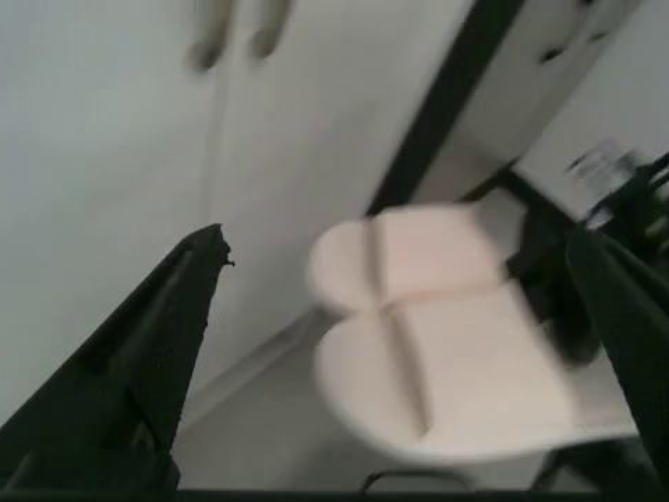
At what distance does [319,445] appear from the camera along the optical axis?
813 millimetres

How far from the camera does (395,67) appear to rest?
457 millimetres

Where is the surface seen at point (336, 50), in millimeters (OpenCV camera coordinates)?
(2, -159, 363)

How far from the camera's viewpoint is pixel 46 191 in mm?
222

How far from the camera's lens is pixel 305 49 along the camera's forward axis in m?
0.330

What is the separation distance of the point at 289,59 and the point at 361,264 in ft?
0.503

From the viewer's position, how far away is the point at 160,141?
0.861 ft

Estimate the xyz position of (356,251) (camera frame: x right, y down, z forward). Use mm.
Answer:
(17, 0, 347)

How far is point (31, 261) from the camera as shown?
236 mm

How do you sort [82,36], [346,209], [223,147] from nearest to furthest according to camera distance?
1. [82,36]
2. [223,147]
3. [346,209]

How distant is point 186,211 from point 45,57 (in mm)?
131

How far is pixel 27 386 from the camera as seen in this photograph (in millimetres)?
280

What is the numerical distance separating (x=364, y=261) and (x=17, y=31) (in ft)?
0.767

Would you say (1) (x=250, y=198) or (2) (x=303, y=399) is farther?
(2) (x=303, y=399)

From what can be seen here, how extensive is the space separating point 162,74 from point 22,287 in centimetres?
13.1

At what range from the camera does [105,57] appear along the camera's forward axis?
0.691 feet

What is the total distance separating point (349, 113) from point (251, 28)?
16.5 cm

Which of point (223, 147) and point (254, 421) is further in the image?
point (254, 421)

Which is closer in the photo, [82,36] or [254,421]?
[82,36]

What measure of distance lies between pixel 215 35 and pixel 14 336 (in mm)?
197

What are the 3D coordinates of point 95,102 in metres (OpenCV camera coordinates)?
(-0.111, -0.069, 0.218)

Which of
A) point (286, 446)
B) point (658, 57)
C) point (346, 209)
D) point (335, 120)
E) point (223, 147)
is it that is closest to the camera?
point (223, 147)

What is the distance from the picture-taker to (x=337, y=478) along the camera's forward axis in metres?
0.780
